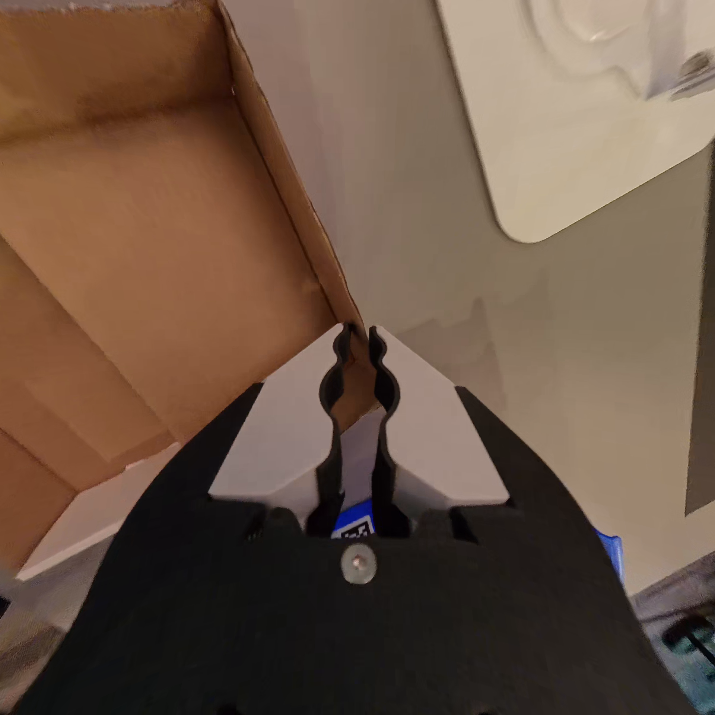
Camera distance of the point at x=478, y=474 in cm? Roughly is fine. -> 7
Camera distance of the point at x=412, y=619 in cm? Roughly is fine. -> 4
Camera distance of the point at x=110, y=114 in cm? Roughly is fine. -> 11
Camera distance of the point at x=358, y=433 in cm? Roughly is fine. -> 22
